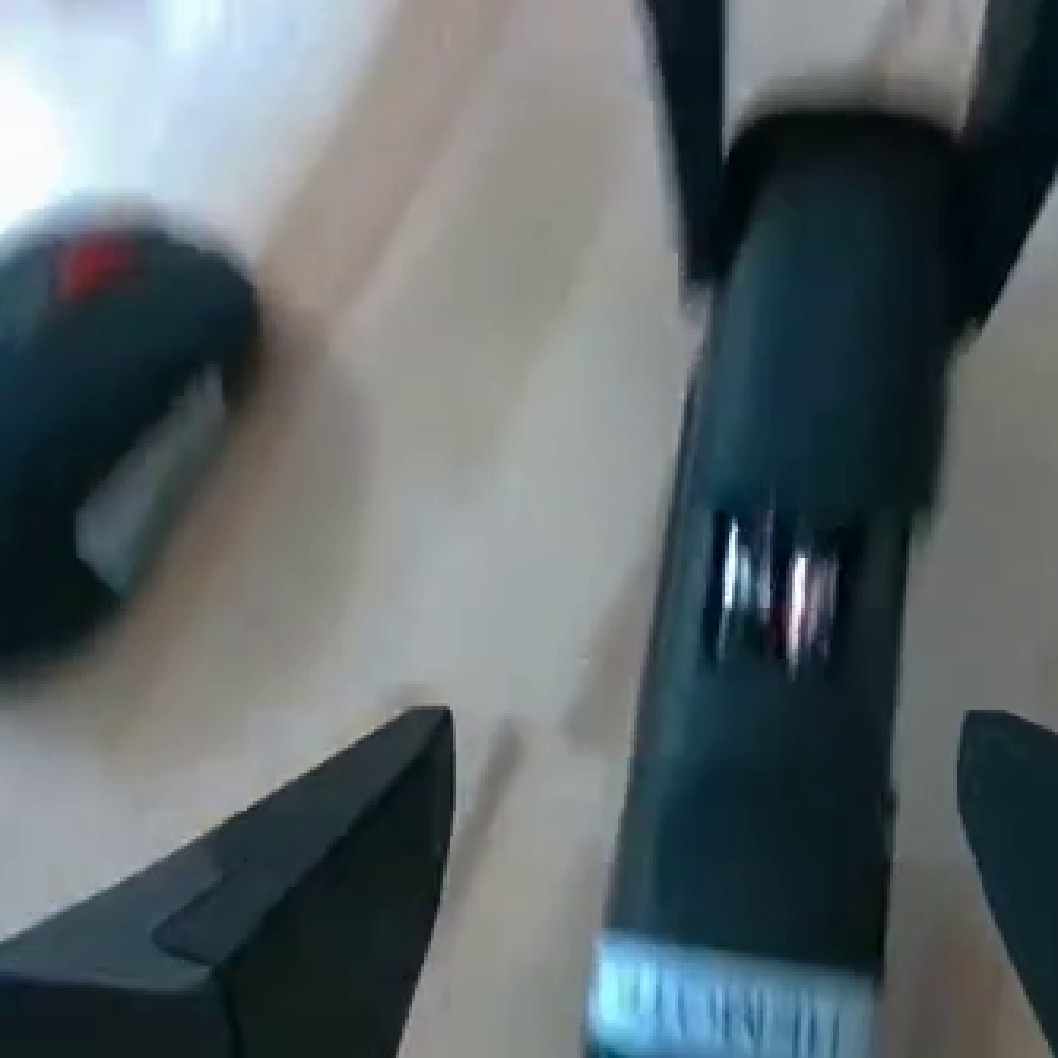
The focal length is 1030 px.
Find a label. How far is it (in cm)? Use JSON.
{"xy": [711, 1012], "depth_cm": 14.5}
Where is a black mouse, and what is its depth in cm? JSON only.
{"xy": [36, 422], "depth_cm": 17.6}
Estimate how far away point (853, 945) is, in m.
0.146
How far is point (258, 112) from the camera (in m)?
0.232
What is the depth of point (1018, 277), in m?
0.198
